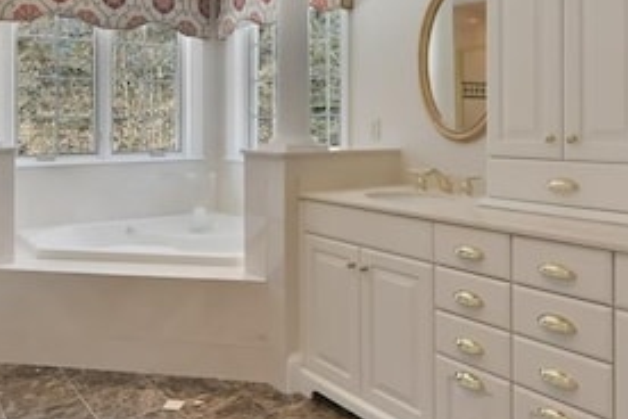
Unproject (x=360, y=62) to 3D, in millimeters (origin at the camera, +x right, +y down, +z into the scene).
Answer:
(259, -846, 3420)

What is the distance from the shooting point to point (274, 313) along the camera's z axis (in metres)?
2.89

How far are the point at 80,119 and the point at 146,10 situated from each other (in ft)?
2.96

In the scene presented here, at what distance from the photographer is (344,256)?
8.40 feet

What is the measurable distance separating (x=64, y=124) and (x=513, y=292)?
3.32 metres

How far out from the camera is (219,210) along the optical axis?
4.72 metres

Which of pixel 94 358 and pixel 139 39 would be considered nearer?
pixel 94 358

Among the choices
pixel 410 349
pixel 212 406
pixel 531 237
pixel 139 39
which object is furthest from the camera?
pixel 139 39

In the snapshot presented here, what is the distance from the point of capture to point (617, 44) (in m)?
1.85

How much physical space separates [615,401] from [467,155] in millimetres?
1417

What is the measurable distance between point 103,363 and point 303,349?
101 centimetres

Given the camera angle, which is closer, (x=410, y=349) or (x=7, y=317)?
(x=410, y=349)

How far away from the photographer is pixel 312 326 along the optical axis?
2.78 m

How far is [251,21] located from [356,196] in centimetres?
204

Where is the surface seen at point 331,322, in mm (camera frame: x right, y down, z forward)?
(65, 459, 2674)

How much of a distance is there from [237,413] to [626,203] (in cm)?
171

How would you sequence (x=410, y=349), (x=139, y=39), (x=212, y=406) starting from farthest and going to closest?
(x=139, y=39) → (x=212, y=406) → (x=410, y=349)

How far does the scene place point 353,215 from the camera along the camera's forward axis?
250 cm

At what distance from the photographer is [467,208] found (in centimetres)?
232

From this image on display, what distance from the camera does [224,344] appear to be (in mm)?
2969

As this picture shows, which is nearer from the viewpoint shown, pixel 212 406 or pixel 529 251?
pixel 529 251

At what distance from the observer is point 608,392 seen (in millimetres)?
1720

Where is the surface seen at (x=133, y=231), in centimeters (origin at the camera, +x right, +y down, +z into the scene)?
(-123, 13, 416)
